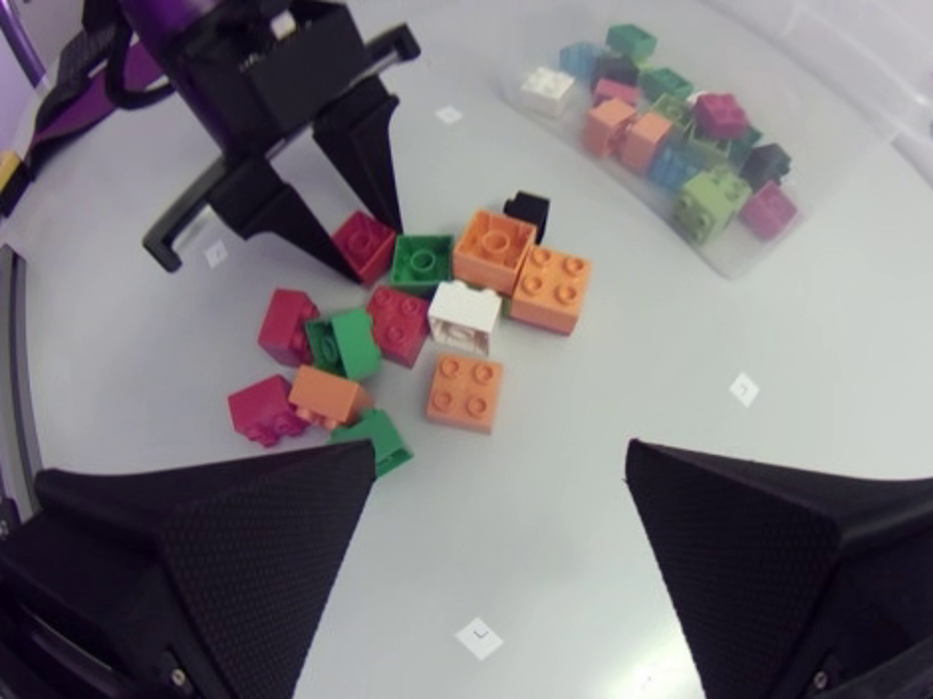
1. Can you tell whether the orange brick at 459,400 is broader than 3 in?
nope
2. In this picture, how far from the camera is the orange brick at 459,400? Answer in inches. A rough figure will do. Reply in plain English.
In camera coordinates, the orange brick at 459,400 has a depth of 8 in.
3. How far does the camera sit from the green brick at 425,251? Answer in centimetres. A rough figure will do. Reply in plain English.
From the lens, the green brick at 425,251 is about 24 cm away.
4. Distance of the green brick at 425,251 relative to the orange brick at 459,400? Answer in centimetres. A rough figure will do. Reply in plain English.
The Euclidean distance from the orange brick at 459,400 to the green brick at 425,251 measures 8 cm.
